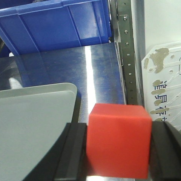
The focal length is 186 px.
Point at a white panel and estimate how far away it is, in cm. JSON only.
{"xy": [177, 91], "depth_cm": 99.3}
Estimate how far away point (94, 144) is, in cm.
9.4
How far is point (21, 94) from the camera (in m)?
0.418
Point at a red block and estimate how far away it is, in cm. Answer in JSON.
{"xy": [119, 147], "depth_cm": 9.4}
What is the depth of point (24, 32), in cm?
55.7
